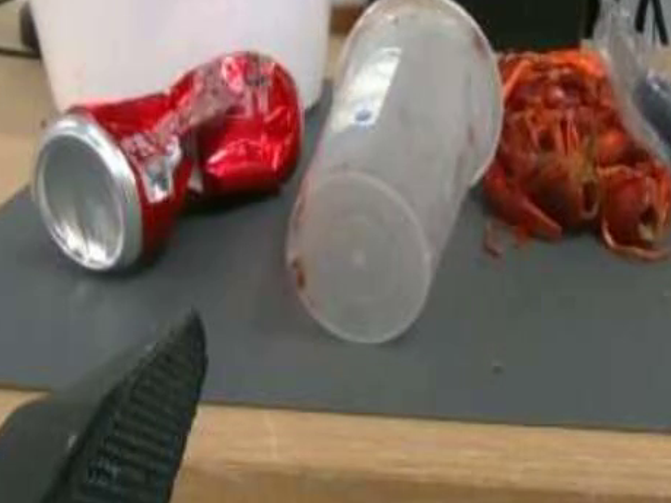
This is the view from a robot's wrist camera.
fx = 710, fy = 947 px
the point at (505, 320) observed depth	302 mm
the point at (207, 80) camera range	364 mm
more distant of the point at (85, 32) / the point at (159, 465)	the point at (85, 32)
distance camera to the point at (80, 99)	483 mm
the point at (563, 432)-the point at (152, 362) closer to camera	the point at (152, 362)
